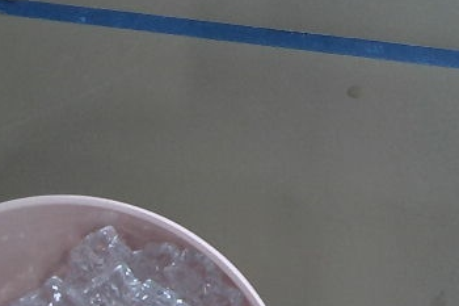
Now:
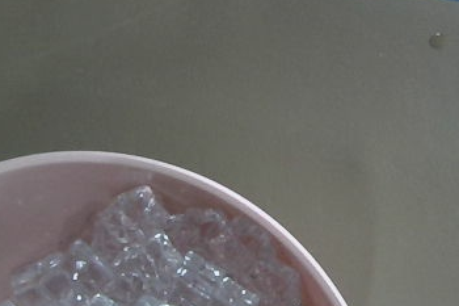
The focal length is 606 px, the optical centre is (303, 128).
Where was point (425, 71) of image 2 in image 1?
[345, 117]
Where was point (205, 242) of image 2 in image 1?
[160, 270]
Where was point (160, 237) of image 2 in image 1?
[122, 267]
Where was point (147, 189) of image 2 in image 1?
[110, 228]
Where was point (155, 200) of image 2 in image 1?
[118, 237]
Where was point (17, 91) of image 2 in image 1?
[2, 153]
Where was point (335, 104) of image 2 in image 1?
[271, 149]
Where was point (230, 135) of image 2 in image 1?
[184, 181]
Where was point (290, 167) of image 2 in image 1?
[236, 205]
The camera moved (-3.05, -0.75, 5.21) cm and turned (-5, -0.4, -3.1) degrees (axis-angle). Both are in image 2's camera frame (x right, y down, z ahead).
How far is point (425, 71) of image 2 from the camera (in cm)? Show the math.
In image 1: (345, 117)
Lens distortion: small
With the camera's turn undone = (345, 117) rotated by (5, 0.4, 3.1) degrees = (351, 66)
Disparity in x = 351 - 425 = -74 px
Pixels from centre = 351 - 303 = 48 px
Depth = (focal length * move right - pixels from centre * move ahead) / disparity = (606 * (-3.05) - 48 * 5.21) / (-74) = (-1848.3 - 250.08) / (-74) = -2098.38 / (-74) = 28.4 cm
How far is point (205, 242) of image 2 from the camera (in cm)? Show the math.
In image 1: (160, 270)
Lens distortion: small
With the camera's turn undone = (160, 270) rotated by (5, 0.4, 3.1) degrees = (161, 207)
Disparity in x = 161 - 205 = -44 px
Pixels from centre = 161 - 303 = -142 px
Depth = (focal length * move right - pixels from centre * move ahead) / disparity = (606 * (-3.05) - (-142) * 5.21) / (-44) = (-1848.3 - (-739.82)) / (-44) = -1108.48 / (-44) = 25.2 cm
